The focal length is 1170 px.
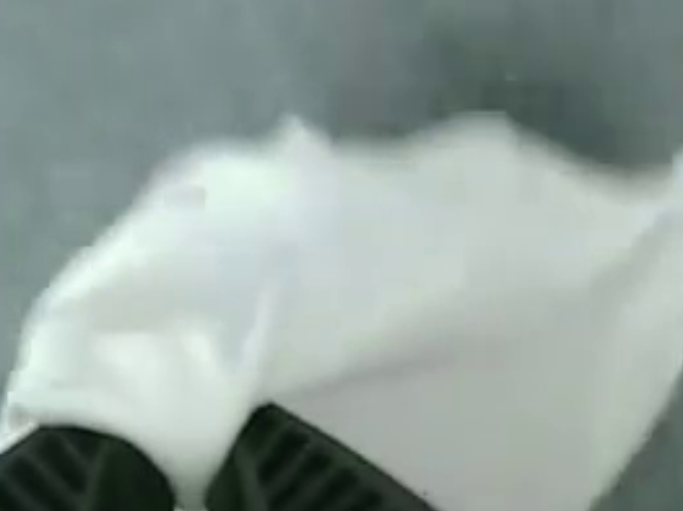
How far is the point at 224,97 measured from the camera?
0.409 meters

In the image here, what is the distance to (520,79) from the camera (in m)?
0.393

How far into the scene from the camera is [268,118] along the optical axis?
0.403 meters

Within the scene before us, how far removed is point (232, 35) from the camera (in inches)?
16.39

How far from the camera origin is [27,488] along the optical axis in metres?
0.110

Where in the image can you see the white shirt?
(440, 309)

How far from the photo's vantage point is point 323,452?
0.120 metres

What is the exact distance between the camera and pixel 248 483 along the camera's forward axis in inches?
4.64

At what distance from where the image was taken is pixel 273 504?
0.114m

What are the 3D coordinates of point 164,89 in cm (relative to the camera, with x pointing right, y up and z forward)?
(-6.3, 6.0, 41.4)

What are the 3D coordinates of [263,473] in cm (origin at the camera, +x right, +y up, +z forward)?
(-0.8, -2.2, 11.8)
